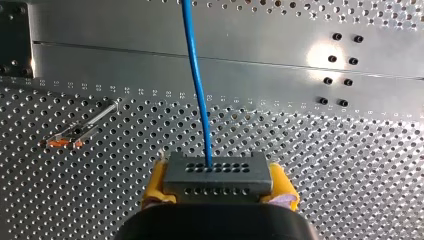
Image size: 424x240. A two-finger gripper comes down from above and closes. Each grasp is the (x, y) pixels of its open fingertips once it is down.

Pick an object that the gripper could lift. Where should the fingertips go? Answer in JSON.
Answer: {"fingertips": [[46, 130], [102, 137]]}

